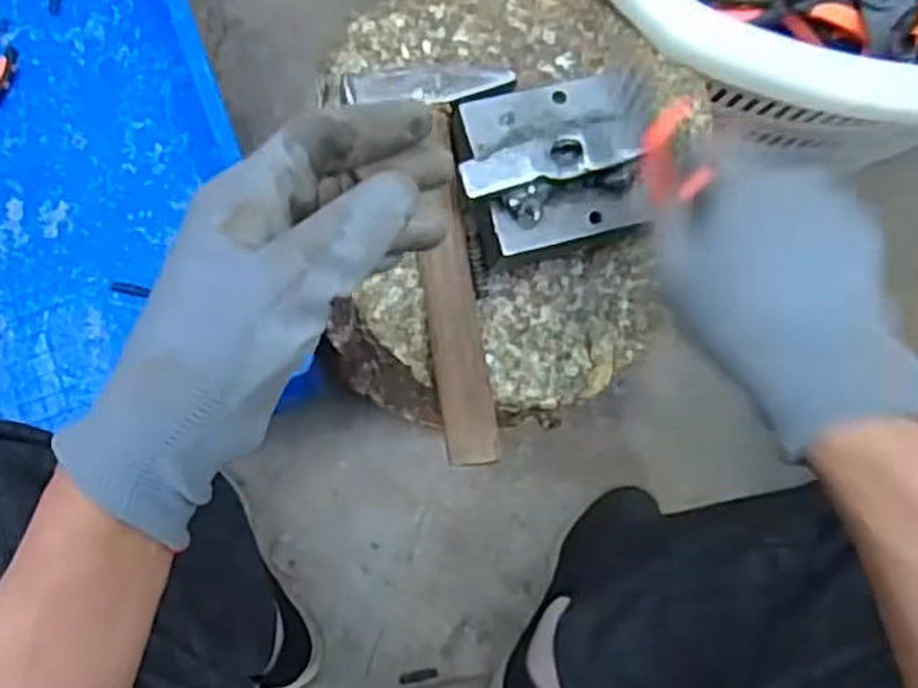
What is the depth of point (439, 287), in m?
0.410
